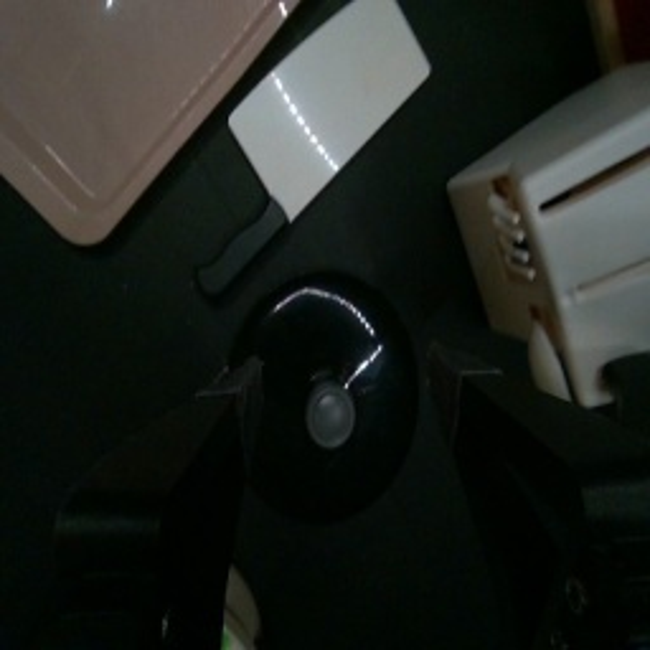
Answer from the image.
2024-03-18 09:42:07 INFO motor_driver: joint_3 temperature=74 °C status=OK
1. Which sits in front relative to the camera, the tabletop seen at column 105, row 331 or pixel column 544, row 242?
pixel column 544, row 242
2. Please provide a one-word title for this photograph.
Kitchenware
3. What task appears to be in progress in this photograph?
Positioning a gripper over an object
4. Using depth, how far is pixel column 430, row 625 from the cleaver seen at column 311, row 133 (meters)? Just the number.
0.245
5. Assess if the spot seen at column 575, row 217 is at a larger distance from the camera than the pink tray seen at column 128, row 92. Reply YES or NO.
NO
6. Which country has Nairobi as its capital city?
Nairobi is the capital city of Kenya.
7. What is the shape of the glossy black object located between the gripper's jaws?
The glossy black object is round.
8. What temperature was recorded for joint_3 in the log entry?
The recorded temperature for joint_3 was 74 °C.
